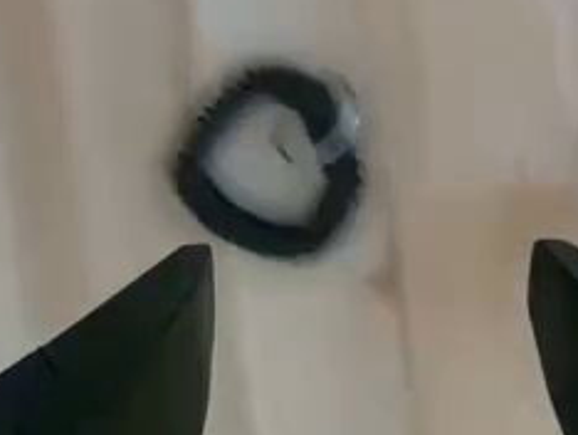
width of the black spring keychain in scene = 49 millimetres.
